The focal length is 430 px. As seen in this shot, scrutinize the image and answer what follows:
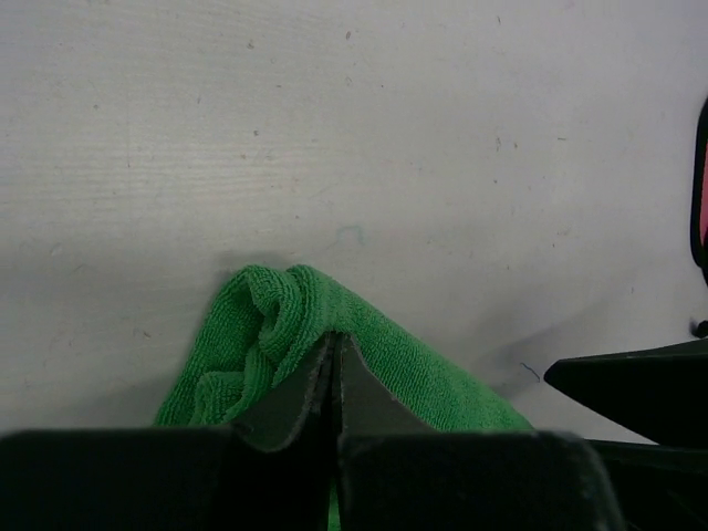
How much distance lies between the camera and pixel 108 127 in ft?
0.43

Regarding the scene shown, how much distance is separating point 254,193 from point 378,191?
0.06m

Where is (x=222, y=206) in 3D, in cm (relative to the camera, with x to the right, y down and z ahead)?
(-4.8, -2.2, 15.1)

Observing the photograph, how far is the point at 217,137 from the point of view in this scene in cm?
14.9

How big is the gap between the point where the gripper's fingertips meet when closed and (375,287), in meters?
0.05

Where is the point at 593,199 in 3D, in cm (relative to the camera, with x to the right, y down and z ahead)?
(15.8, -4.7, 29.1)

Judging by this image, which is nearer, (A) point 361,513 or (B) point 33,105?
(A) point 361,513

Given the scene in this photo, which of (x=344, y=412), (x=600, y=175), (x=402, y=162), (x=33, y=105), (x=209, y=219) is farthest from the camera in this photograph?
(x=600, y=175)

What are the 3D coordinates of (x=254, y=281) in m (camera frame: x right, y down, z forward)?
(-0.035, 0.004, 0.140)

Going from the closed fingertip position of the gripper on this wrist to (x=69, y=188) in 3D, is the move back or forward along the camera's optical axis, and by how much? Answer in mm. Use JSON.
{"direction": "back", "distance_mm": 23}

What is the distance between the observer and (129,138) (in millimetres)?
133

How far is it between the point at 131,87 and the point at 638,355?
216 millimetres

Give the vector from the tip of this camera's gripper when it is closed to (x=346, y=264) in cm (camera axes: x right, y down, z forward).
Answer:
(0.2, -2.6, 3.2)

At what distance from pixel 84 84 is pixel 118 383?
0.09 m

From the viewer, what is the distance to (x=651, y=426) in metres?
0.19

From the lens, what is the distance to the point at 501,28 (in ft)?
0.76

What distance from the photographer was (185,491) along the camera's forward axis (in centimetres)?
3.0

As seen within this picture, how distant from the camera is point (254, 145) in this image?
156 mm

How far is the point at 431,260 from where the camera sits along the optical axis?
0.21 meters

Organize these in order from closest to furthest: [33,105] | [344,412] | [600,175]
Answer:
[344,412] → [33,105] → [600,175]

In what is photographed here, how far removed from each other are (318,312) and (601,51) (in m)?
0.28

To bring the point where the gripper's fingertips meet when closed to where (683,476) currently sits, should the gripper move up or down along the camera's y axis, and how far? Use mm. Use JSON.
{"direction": "down", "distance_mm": 40}

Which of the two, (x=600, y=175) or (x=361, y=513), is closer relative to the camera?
(x=361, y=513)

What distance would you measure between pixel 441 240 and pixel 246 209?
0.10 meters

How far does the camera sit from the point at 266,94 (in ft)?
0.52

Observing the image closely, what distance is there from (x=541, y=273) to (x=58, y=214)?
240 millimetres

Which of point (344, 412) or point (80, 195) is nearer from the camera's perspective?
point (344, 412)
